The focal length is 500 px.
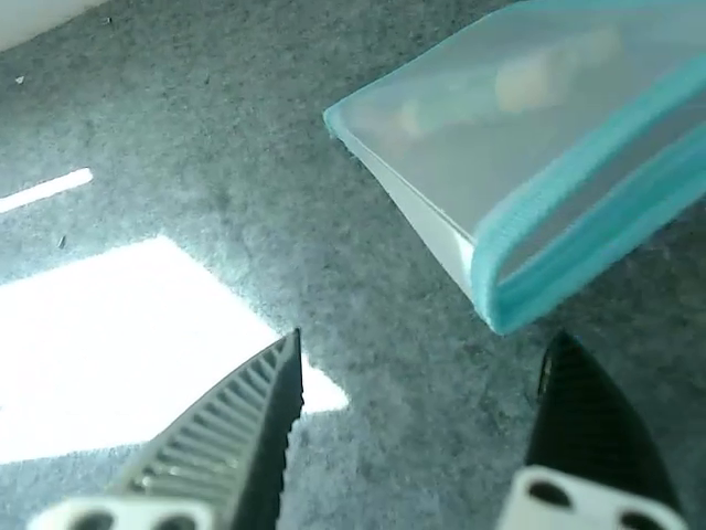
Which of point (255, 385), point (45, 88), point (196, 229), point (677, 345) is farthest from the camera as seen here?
point (45, 88)

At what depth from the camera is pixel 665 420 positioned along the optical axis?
0.220 meters

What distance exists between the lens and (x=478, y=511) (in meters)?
0.230

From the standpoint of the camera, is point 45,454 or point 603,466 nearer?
point 603,466

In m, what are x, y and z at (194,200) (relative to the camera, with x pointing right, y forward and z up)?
(-0.104, 0.328, 0.044)

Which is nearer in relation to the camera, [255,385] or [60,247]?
[255,385]

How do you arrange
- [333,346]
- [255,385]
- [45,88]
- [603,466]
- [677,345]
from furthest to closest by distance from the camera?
[45,88]
[333,346]
[677,345]
[255,385]
[603,466]

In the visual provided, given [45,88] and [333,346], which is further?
[45,88]

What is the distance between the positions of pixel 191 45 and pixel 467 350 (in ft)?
0.967

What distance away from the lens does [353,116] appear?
286 mm

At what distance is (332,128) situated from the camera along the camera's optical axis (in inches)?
12.17

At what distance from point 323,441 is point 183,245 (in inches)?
6.01

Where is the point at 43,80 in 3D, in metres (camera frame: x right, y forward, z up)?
(-0.249, 0.402, 0.151)

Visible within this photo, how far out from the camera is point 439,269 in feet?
0.880

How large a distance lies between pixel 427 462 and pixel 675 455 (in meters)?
0.108

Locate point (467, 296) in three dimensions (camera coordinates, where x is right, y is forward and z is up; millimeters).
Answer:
(60, 259, -15)

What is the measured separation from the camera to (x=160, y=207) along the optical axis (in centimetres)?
33.4

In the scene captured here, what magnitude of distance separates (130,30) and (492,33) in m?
0.281

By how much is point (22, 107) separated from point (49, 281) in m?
0.159

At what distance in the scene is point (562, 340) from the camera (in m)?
0.114

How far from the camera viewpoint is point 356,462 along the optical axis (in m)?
0.252

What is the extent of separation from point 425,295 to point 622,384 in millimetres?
100

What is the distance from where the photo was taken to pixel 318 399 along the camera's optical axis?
0.875ft
